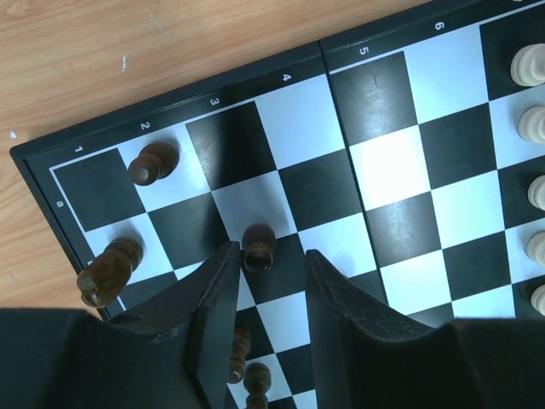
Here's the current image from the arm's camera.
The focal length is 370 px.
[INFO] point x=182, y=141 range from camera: 16.0 centimetres
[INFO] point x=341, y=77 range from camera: 15.3 centimetres
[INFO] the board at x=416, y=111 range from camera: 15.8 centimetres
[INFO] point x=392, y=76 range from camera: 15.4 centimetres
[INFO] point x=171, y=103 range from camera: 15.5 centimetres
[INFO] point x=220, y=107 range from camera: 15.6 centimetres
